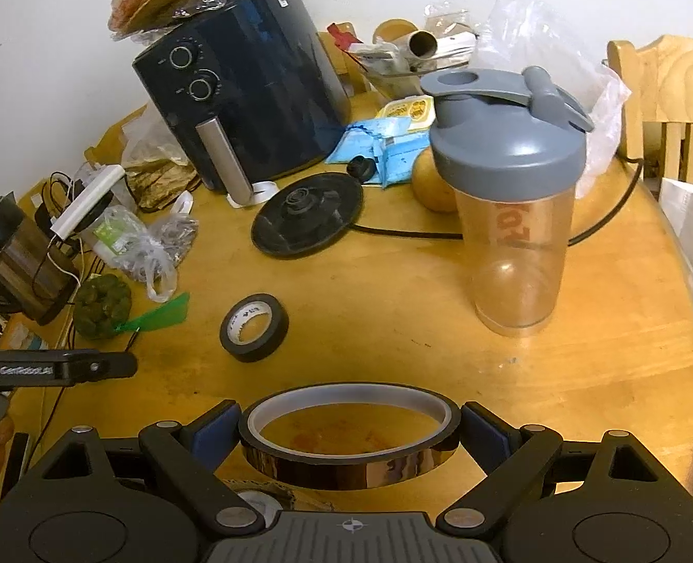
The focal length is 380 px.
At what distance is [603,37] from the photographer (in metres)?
0.556

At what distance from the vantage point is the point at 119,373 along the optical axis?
23.2 cm

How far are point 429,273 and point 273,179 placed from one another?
1.061 feet

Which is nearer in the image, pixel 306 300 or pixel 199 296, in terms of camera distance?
pixel 306 300

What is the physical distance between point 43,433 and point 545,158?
2.219 feet

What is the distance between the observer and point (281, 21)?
1.425 ft

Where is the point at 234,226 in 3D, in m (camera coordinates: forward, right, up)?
(0.547, -0.162, 0.081)

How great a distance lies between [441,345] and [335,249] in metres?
0.174

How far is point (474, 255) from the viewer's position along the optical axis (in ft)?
0.851

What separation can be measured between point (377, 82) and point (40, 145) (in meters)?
1.131

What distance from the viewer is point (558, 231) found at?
208 millimetres

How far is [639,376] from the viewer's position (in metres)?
0.233

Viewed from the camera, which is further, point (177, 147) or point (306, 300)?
point (177, 147)

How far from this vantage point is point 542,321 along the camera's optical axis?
0.924 feet

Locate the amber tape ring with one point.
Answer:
[349,449]

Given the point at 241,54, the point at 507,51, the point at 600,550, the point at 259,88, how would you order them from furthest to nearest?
1. the point at 259,88
2. the point at 241,54
3. the point at 507,51
4. the point at 600,550

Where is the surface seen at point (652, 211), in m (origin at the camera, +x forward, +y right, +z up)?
(0.320, 0.327, 0.083)

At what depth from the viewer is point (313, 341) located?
36.4cm
